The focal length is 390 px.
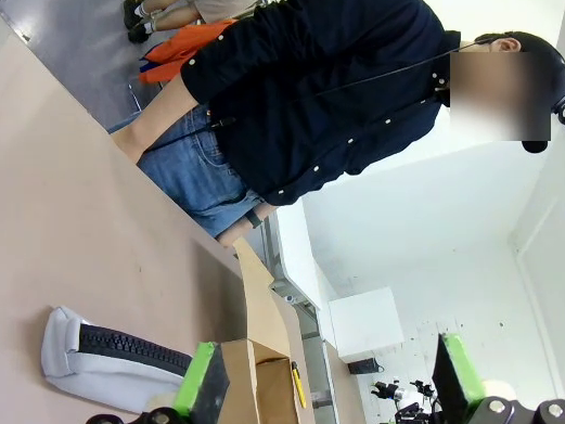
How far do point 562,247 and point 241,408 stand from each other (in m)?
2.797

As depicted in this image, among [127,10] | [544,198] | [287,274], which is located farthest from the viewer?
[544,198]

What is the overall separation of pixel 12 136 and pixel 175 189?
0.529 meters

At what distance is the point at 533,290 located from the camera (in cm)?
302.9

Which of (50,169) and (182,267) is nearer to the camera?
(50,169)

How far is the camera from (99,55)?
1734 millimetres

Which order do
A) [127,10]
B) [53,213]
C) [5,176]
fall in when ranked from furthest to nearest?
1. [127,10]
2. [53,213]
3. [5,176]

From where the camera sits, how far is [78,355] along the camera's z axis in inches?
11.45

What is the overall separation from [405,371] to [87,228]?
329.7cm

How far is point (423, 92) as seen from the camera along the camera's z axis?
726 mm

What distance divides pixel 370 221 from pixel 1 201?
2.692 metres

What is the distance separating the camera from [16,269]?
316 millimetres

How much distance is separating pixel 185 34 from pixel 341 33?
5.480 feet

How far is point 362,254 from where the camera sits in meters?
3.216

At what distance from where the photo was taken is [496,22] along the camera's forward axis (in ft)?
7.424

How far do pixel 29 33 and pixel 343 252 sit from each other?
8.702 feet

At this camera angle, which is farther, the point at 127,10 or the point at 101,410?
the point at 127,10

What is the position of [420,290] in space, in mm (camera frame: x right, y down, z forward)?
(1260, 713, 3404)

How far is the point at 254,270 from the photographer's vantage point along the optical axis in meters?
0.760

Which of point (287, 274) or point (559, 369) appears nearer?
point (287, 274)

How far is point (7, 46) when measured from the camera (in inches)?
13.71

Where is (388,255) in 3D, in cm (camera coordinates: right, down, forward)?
(90.8, 36.9, 326.6)

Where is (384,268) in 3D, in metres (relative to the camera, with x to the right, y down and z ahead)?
(0.923, 0.509, 3.457)
